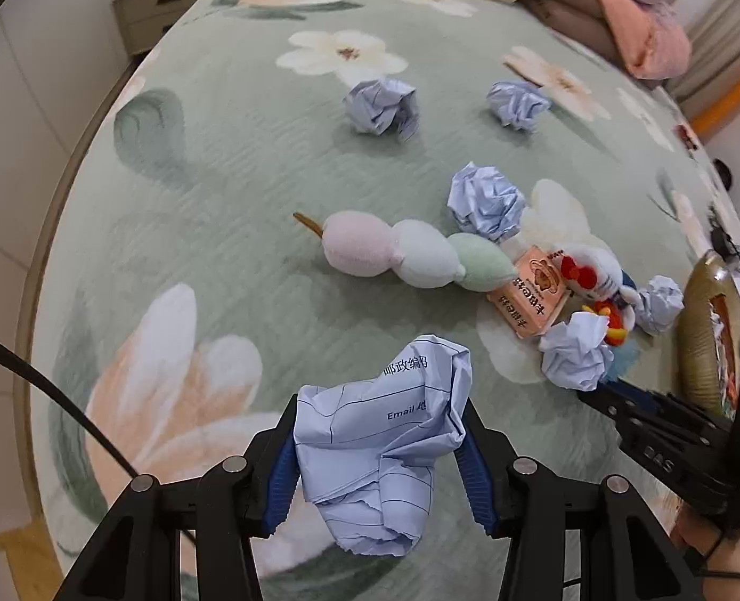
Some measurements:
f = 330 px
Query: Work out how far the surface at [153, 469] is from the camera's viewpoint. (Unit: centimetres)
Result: 13.9 cm.
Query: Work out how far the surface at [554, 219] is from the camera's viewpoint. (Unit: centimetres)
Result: 25.2 cm.
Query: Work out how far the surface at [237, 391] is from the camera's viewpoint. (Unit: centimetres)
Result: 16.4 cm.
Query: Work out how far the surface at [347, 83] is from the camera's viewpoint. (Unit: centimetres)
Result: 26.0 cm.
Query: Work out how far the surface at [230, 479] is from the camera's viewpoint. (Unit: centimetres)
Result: 6.7 cm.
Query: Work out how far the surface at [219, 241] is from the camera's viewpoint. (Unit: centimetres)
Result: 18.9 cm.
